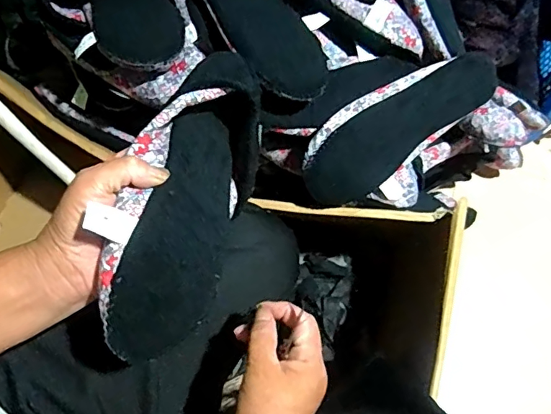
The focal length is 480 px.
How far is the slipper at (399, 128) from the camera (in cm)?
59.4
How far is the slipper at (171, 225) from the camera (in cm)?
37.7
